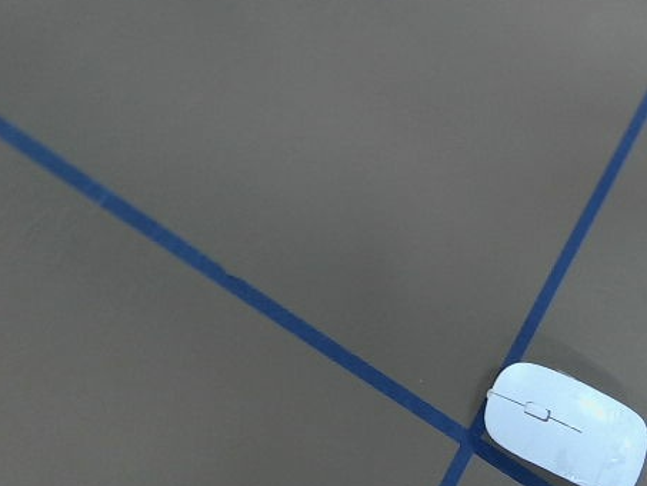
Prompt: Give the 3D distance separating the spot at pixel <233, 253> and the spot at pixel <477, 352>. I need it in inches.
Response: It's about 6.5 inches.

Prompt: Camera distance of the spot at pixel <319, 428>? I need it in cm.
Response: Estimated at 38.8 centimetres.

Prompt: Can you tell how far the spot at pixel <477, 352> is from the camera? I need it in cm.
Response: The spot at pixel <477, 352> sits about 41.5 centimetres away.

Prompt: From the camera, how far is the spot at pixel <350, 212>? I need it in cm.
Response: Looks like 41.0 centimetres.

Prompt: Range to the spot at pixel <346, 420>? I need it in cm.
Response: It's roughly 39.1 centimetres from the lens.

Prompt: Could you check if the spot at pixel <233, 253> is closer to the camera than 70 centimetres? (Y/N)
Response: Y

